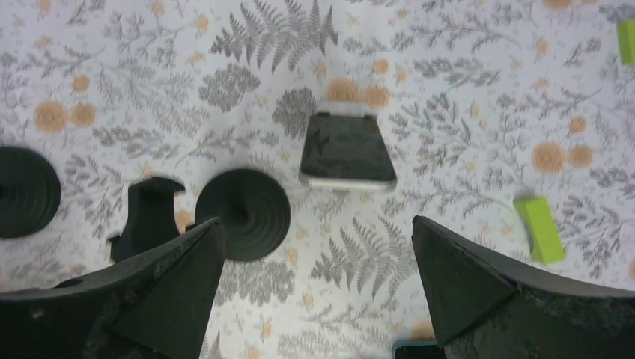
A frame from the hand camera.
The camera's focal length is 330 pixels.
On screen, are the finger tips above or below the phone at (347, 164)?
Below

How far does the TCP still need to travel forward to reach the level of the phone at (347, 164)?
0.085 m

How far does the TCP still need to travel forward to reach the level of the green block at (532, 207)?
0.134 m

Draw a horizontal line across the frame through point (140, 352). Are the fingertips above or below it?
Above

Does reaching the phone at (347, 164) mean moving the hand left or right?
Right

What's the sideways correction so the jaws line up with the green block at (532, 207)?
Right by 0.244 m

